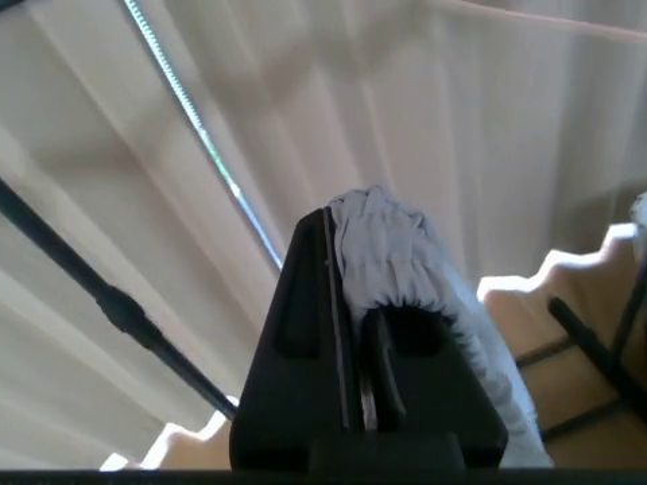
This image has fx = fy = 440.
(1) Along the optical axis, what's the offset from the surface at (171,20) to the surface at (80,426), in centimeters? Leave out the unit.
Solution: 50.6
(2) For this image, determine the depth of the surface at (112,86). I need it in centimeters. Leave out the unit.
Solution: 58.1
(3) Let me know the depth of the surface at (573,39). I need it in centimeters. Leave out the unit.
Solution: 72.5
(4) How much distance separates the camera from the surface at (535,31), in centimeters? Leave out the unit.
Solution: 70.4
